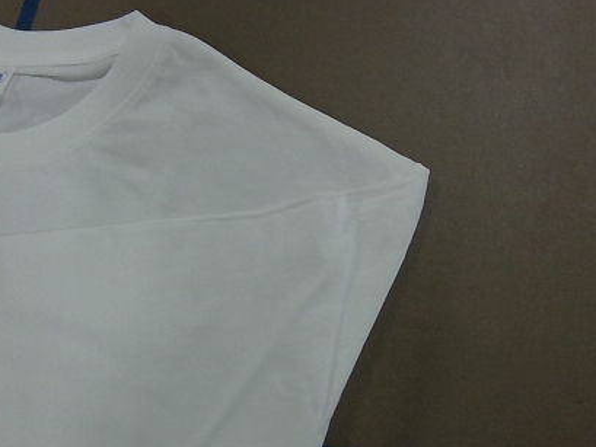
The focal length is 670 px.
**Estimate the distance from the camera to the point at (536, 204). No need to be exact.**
387 mm

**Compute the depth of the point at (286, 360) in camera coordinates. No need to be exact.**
367 mm

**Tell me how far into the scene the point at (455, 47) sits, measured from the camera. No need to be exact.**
417 mm

